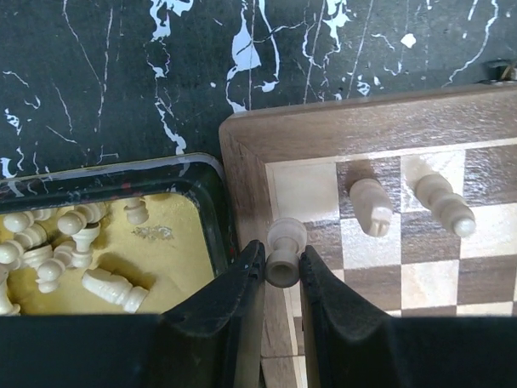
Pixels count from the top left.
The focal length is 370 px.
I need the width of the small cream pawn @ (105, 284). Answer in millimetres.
16 millimetres wide.
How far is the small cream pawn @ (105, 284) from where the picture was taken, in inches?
Around 8.5 inches.
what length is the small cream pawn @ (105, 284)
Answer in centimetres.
Somewhere around 3.7 centimetres.
